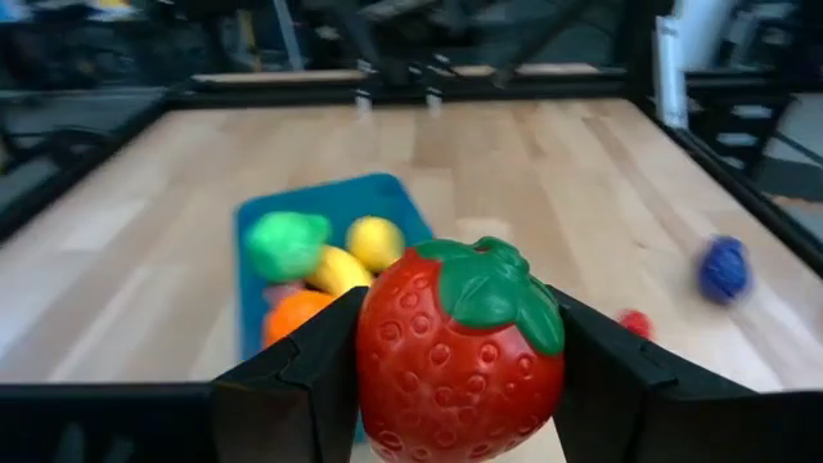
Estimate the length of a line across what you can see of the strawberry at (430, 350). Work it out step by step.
True size ≈ 3.8 cm
Endpoints: (358, 352), (562, 347)
Size in the image = √((562 - 358)² + (352 - 347)²) = 204 px
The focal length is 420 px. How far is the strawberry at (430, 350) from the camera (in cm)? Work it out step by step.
Distance from the camera = focal length × true size / size in the image = 420 × 3.8 / 204 = 7.8 cm
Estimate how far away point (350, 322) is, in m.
0.081
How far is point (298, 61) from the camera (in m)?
0.944
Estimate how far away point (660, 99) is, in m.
0.566
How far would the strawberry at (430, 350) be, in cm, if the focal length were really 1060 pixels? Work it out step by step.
Distance from the camera = focal length × true size / size in the image = 1060 × 3.8 / 204 = 19.7 cm
